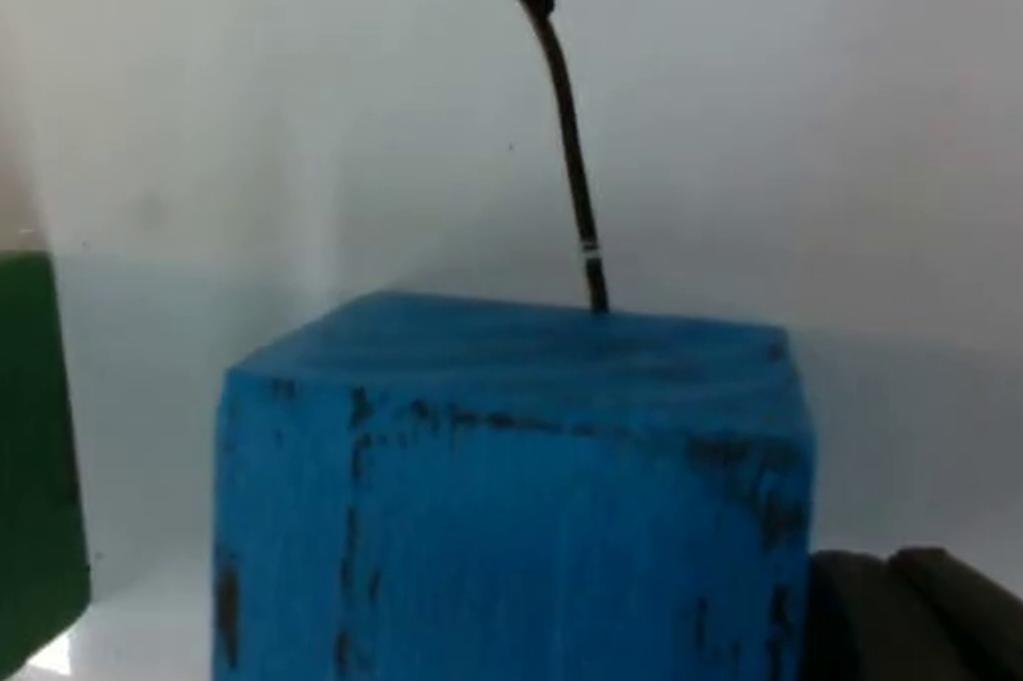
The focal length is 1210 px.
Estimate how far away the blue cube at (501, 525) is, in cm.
9.9
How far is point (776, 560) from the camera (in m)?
0.10
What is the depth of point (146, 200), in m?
0.16
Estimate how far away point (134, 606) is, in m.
0.17
